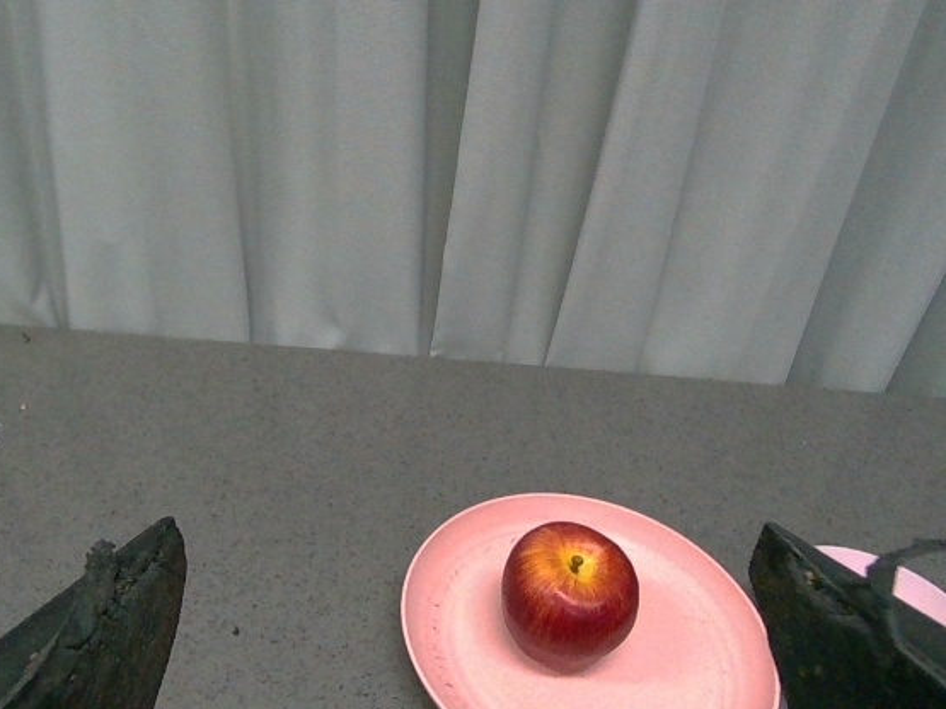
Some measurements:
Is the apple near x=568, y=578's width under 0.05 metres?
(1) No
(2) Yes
(1)
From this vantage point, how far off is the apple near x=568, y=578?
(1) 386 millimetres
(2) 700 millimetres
(1)
